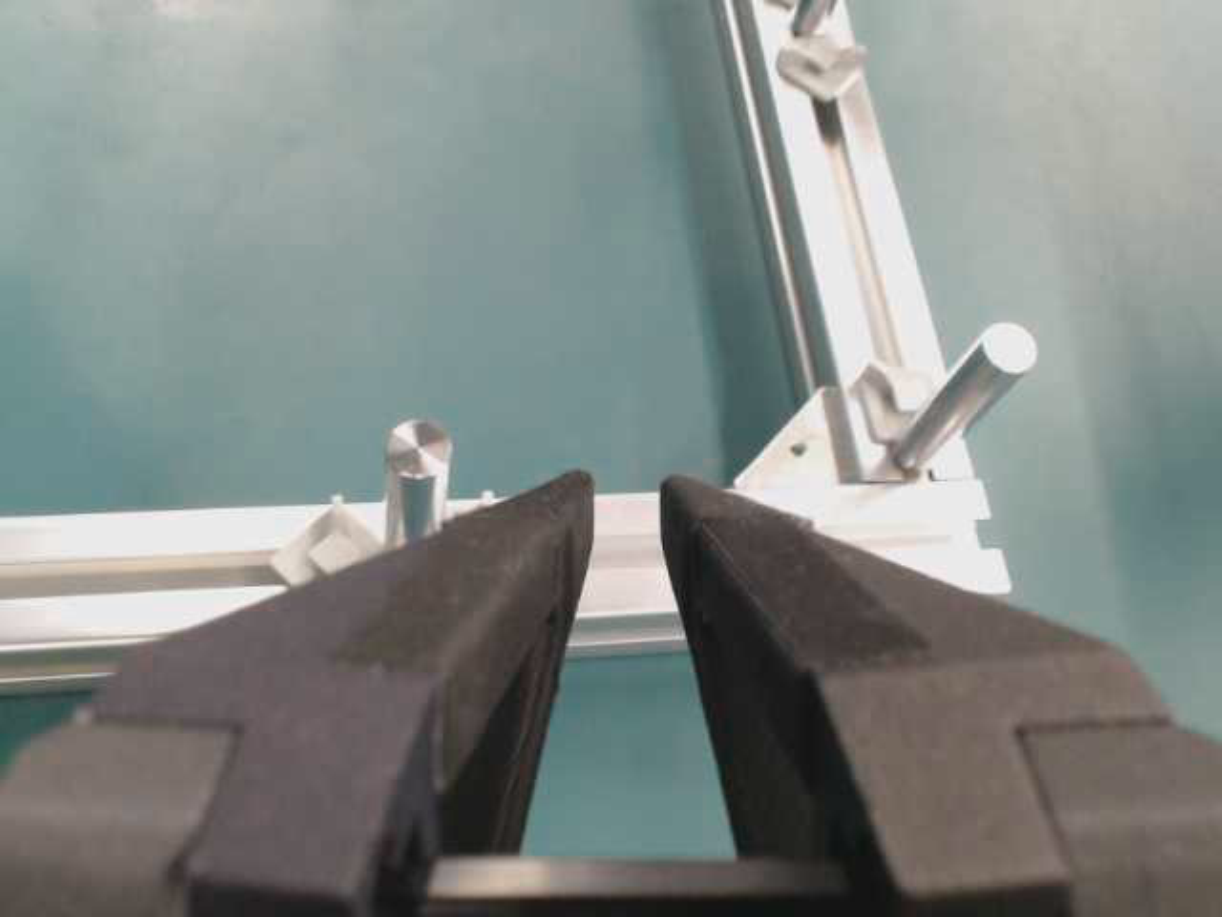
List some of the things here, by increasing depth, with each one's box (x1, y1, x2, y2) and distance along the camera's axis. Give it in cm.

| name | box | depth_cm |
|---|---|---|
| silver metal rod | [386, 420, 453, 548] | 22.2 |
| silver metal rod | [894, 323, 1037, 470] | 25.6 |
| silver metal bracket | [269, 495, 384, 586] | 26.2 |
| silver metal bracket | [735, 386, 916, 491] | 30.9 |
| silver metal bracket | [777, 32, 867, 103] | 35.8 |

